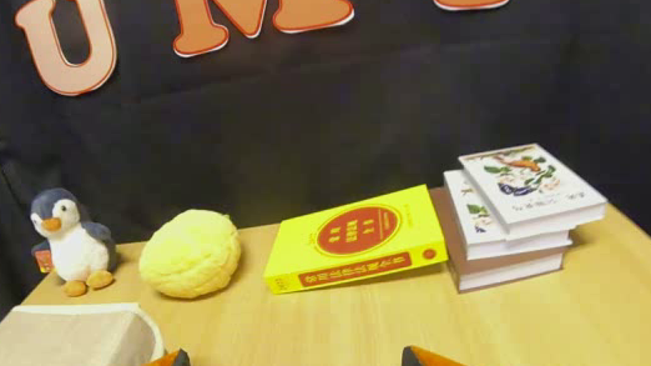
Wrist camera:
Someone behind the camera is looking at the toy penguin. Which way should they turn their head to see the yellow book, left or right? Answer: Right.
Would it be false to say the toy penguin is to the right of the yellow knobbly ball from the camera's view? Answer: Yes.
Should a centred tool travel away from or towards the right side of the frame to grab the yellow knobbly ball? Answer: Away from.
